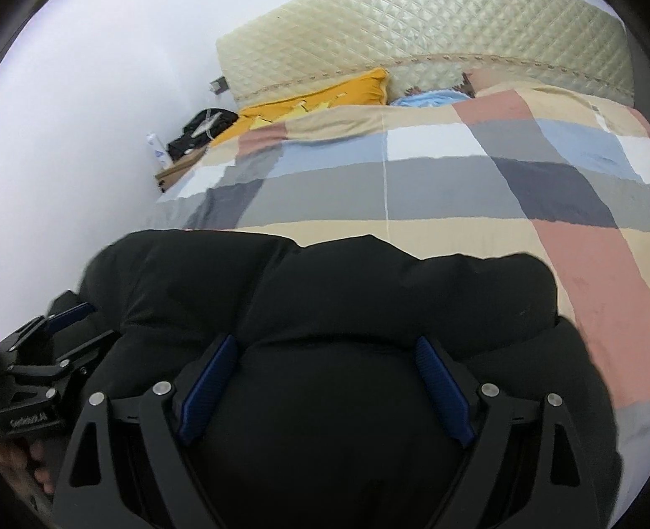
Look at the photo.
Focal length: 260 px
Looking at point (398, 232) and point (358, 197), what sits nearer the lens is point (398, 232).
The depth of point (500, 344) is 10 cm.
The camera's distance to point (351, 65) is greater than its distance to point (510, 130) by 34 cm.
In the comparison between point (377, 264) and point (328, 183), the closer to the camera is point (377, 264).
